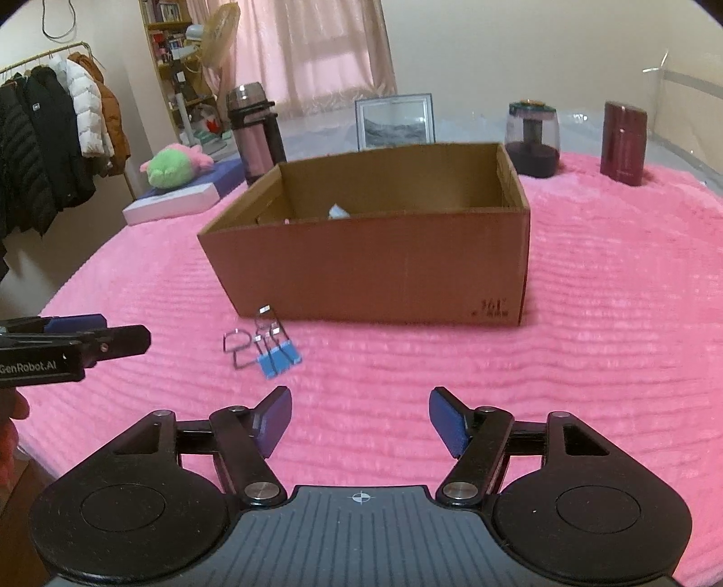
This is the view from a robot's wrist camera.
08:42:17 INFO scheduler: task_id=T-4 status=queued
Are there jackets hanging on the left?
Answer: Yes, several jackets hang from a rail on the left.
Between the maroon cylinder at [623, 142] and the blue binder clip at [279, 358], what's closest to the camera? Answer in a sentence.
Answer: The maroon cylinder at [623, 142] and the blue binder clip at [279, 358] differ in depth, and the closer of them is the blue binder clip.
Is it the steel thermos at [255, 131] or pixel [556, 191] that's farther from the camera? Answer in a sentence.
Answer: Looking at the steel thermos at [255, 131] and pixel [556, 191], the one further back is the steel thermos at [255, 131].
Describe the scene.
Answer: An open brown box stands on a pink cloth, with a blue and metal clip lying in front of it and black gripper parts in the foreground. Behind the box are a framed picture and some dark containers, with a plush toy off to the left. Jackets hang on a rail at the left, near a curtain and a bookshelf.
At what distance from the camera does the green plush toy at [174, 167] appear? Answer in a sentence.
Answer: The green plush toy at [174, 167] sits 0.784 m from the camera.
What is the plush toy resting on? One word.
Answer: Box
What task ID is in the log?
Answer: The task ID in the log is T-4.
